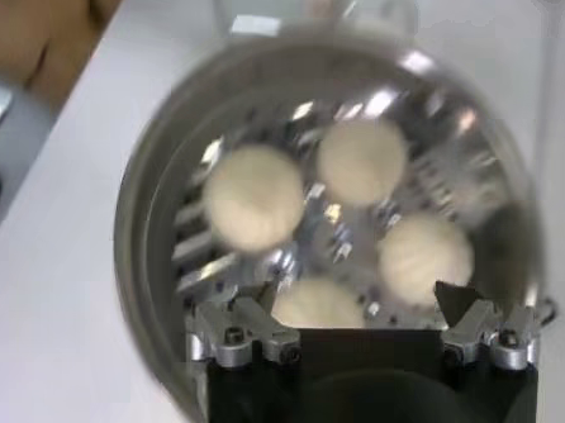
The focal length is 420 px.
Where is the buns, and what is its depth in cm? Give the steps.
Location: (359, 161)
Endpoints: (318, 162), (406, 162)
Size in pixels = 406 - 318 = 88 px
Real size ~ 7.1 cm
Depth = focal length * real size / size in pixels = 420 * 7.1 / 88 = 33.9 cm
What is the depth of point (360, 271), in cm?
33.9
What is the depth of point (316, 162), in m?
0.346
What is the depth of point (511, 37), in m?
0.675
